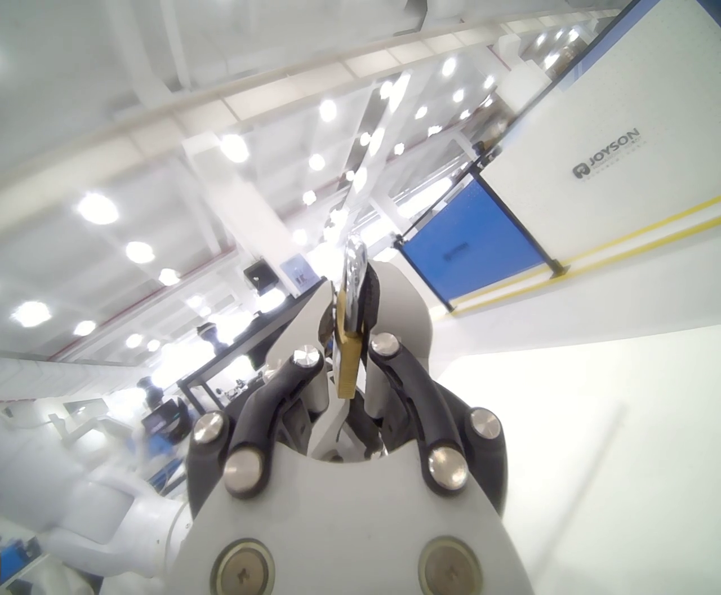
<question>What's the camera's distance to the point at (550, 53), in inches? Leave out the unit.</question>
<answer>188.6</answer>
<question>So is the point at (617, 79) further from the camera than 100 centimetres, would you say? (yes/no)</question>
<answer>Yes.</answer>
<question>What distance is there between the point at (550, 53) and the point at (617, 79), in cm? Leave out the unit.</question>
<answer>548.9</answer>
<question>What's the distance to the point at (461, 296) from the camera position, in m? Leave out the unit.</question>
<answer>3.271</answer>
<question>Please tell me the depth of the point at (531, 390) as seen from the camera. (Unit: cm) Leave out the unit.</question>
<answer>40.4</answer>
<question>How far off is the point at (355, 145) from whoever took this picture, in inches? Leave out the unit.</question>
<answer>190.6</answer>
